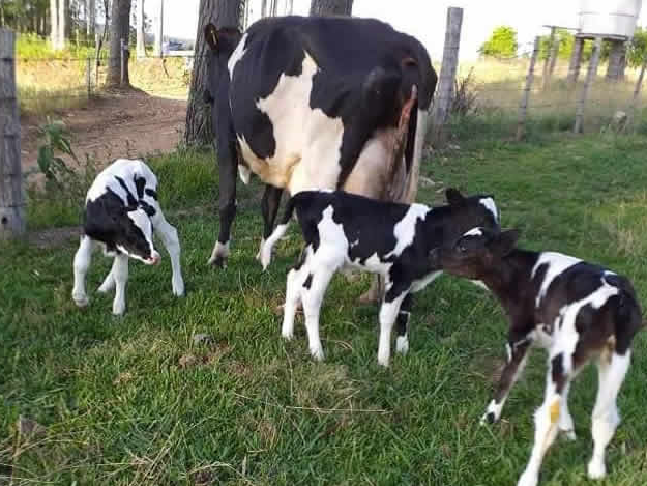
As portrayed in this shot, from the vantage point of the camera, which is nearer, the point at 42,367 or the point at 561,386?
the point at 561,386

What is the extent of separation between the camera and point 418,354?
396cm

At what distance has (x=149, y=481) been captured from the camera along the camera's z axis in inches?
110

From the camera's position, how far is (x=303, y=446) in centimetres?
311

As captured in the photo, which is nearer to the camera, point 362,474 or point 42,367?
point 362,474

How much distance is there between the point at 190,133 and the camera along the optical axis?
845 cm

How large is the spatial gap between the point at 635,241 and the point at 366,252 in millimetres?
3537

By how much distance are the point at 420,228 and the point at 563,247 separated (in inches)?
120

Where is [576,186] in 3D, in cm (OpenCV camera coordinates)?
(341, -77, 901)

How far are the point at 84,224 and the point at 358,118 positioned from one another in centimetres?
190

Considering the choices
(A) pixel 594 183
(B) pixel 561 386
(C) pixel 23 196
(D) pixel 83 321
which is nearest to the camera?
(B) pixel 561 386

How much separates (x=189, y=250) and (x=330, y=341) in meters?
2.04

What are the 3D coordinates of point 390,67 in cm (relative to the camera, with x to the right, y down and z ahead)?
(44, -116, 438)

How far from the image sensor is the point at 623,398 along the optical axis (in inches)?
142

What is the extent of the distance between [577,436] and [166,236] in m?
2.94

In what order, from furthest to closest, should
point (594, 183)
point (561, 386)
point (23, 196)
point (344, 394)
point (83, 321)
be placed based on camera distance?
point (594, 183) > point (23, 196) > point (83, 321) > point (344, 394) > point (561, 386)

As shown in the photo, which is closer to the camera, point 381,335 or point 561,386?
point 561,386

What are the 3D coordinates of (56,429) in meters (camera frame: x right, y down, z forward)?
(-1.25, 0.87, 3.07)

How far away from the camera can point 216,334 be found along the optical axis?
4093 mm

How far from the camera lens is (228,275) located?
5.18 metres

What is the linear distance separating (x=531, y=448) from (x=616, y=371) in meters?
0.64

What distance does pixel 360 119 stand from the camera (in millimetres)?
4400

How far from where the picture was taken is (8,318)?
4083 millimetres
